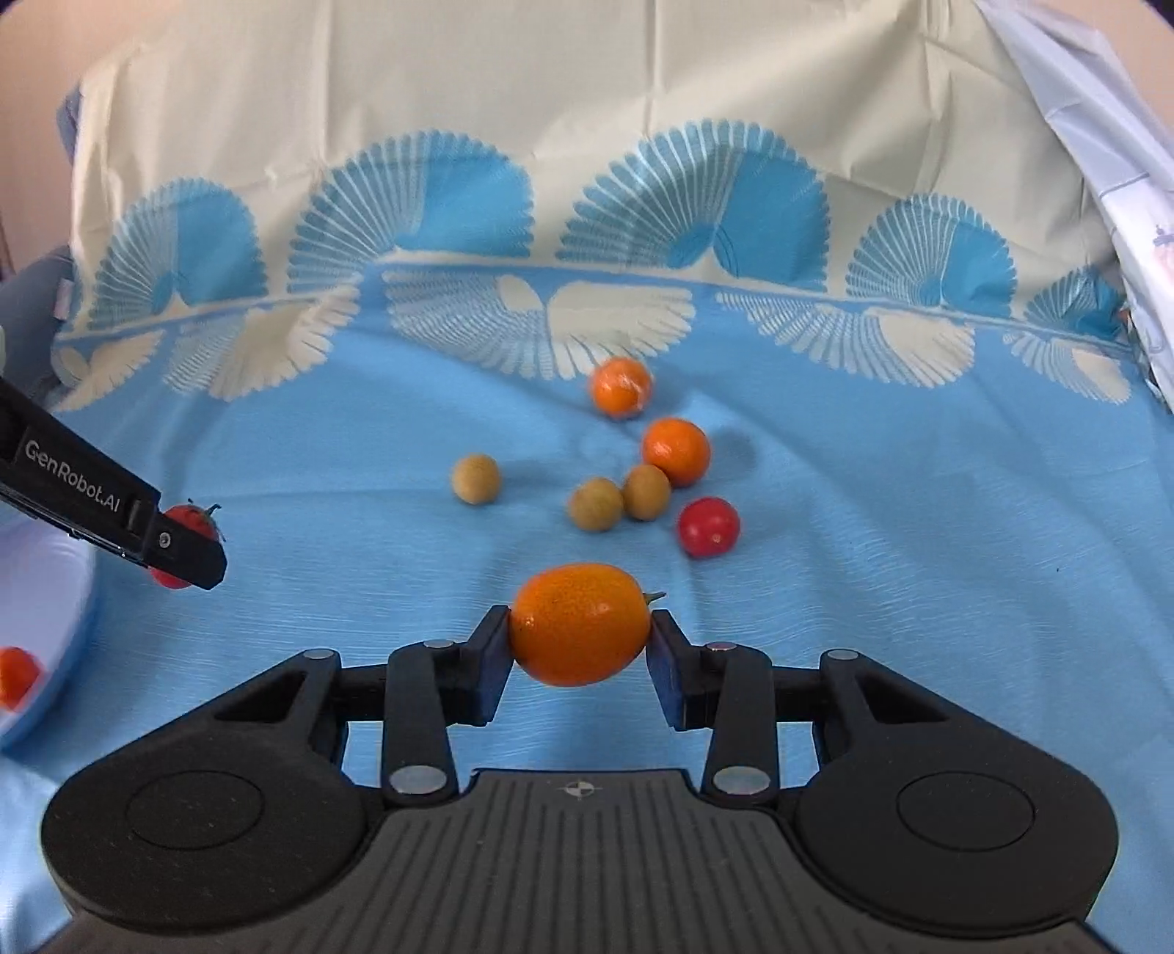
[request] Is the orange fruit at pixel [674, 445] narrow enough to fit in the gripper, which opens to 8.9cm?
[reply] Yes
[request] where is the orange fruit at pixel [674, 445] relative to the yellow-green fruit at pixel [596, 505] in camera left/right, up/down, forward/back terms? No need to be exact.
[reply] 4cm right / 3cm up / 1cm forward
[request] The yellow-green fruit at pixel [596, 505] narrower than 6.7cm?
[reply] Yes
